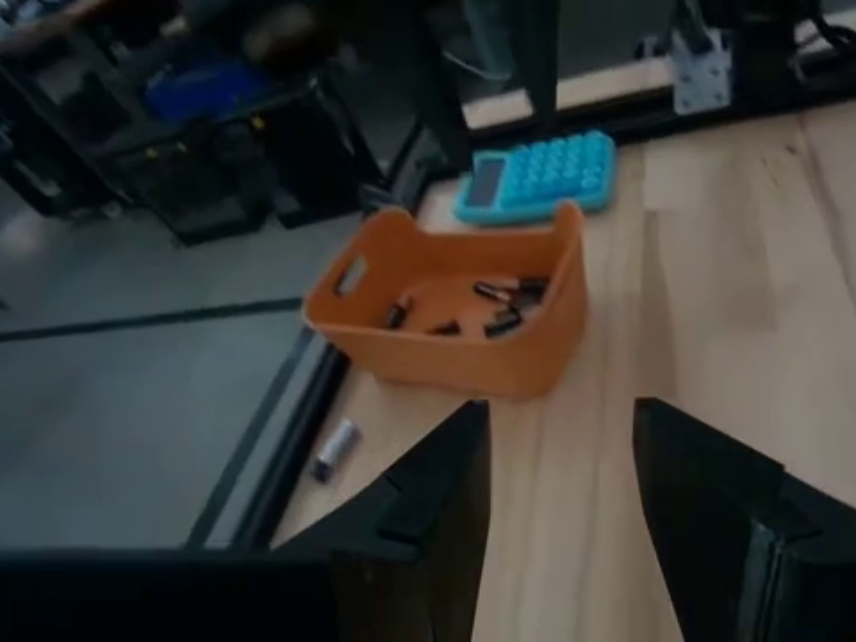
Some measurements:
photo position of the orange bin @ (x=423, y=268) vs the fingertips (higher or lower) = Higher
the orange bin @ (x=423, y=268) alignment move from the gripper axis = Left: 8 cm, then down: 7 cm
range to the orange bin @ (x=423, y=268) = 53 cm
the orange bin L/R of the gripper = Left
